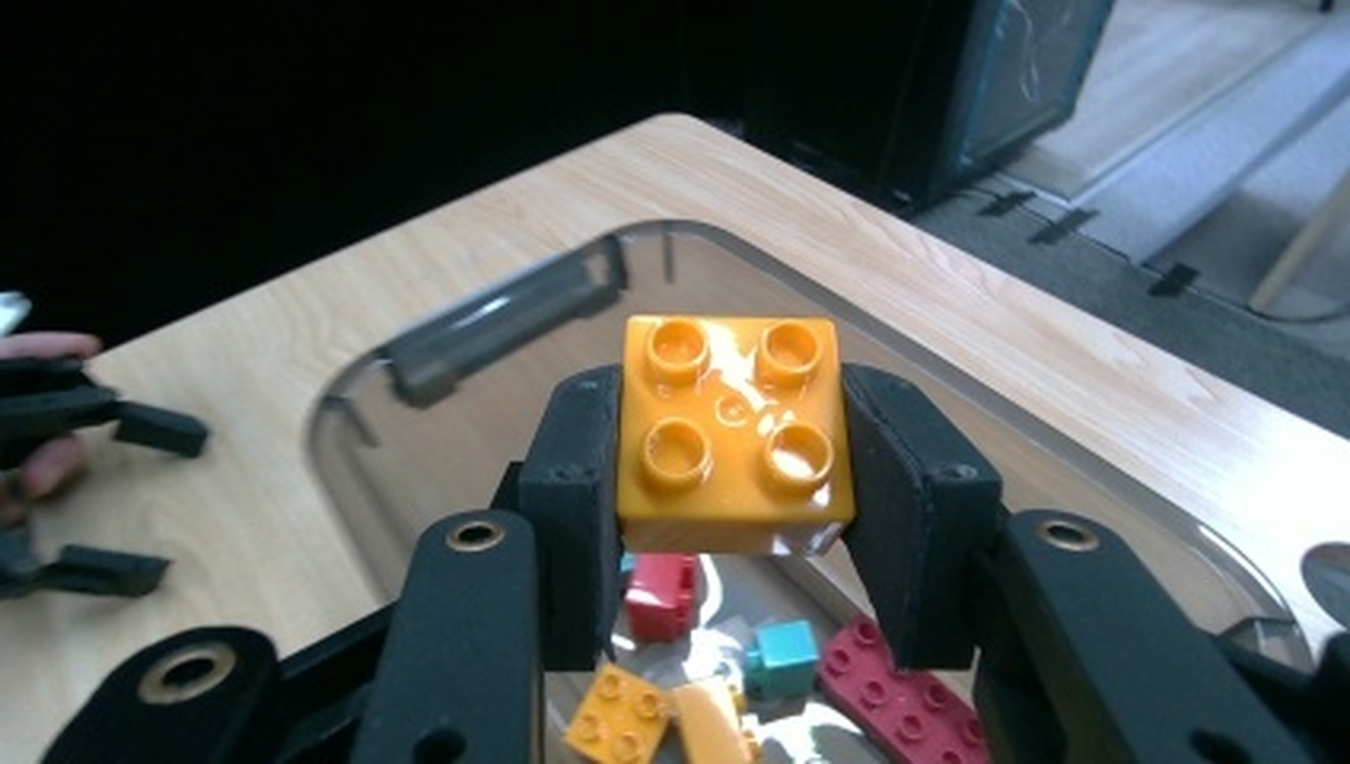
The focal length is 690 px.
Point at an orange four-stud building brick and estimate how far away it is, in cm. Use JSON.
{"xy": [733, 431], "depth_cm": 9.6}
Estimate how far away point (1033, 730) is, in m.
0.062
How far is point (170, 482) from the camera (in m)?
0.355
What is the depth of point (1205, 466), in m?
0.334
